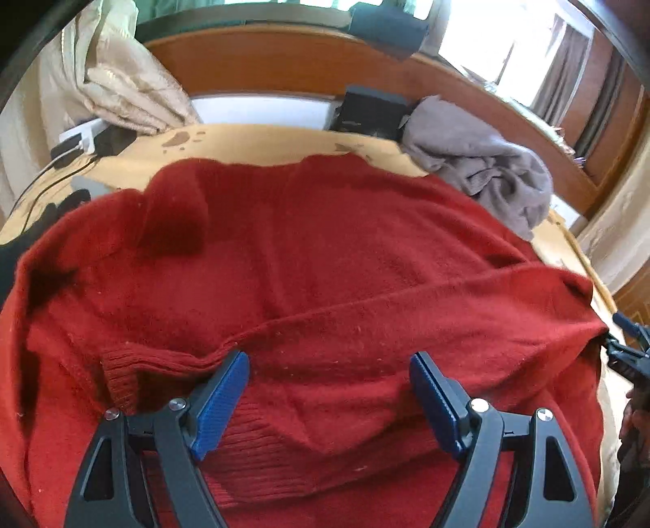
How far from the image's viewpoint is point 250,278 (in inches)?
5.75

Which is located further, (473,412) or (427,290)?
(427,290)

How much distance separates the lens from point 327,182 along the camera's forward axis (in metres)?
0.21

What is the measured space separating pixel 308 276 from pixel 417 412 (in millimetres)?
102

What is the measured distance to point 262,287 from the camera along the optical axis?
0.474 feet

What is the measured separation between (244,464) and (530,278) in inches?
10.98

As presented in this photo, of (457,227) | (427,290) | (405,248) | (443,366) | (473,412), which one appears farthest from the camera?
(457,227)

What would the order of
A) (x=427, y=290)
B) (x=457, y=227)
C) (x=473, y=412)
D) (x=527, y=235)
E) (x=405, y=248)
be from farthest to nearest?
1. (x=527, y=235)
2. (x=457, y=227)
3. (x=405, y=248)
4. (x=427, y=290)
5. (x=473, y=412)

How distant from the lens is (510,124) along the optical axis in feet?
0.95

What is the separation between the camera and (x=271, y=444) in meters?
0.09

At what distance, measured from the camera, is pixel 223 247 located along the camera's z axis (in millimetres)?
152

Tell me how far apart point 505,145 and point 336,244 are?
0.30 metres

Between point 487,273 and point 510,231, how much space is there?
0.14m

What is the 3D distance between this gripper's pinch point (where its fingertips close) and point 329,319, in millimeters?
17

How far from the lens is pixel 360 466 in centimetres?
9.5

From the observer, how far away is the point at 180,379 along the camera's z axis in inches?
3.47

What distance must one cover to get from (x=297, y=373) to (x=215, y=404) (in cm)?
4.8

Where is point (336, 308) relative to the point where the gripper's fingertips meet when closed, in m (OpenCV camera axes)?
(0.005, -0.022, 0.005)

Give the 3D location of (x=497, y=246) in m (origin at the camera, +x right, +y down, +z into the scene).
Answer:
(0.173, -0.039, 0.210)

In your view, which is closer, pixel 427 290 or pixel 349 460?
pixel 349 460

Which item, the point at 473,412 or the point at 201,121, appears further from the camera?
the point at 201,121

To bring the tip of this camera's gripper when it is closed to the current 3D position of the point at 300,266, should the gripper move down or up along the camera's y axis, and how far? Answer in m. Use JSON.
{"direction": "up", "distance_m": 0.047}

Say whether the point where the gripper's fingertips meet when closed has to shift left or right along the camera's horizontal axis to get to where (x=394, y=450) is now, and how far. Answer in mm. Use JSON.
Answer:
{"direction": "right", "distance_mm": 33}

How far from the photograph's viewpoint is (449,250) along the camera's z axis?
19.4 cm

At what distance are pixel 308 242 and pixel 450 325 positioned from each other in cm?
11.0

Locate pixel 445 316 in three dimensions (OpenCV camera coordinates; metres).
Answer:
(0.075, 0.020, 0.147)

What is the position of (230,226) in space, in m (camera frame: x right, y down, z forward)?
(-0.069, -0.041, 0.163)
